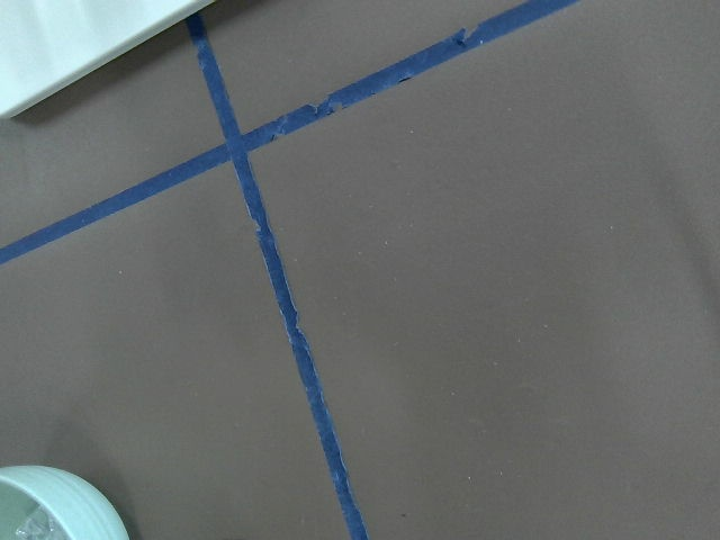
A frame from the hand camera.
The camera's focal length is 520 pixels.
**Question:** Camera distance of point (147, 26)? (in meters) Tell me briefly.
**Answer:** The camera is 0.291 m from point (147, 26).

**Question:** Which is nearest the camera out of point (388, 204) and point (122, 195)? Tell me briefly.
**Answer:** Point (388, 204), by the look of it.

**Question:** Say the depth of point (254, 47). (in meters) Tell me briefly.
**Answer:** About 0.282 m from the camera.

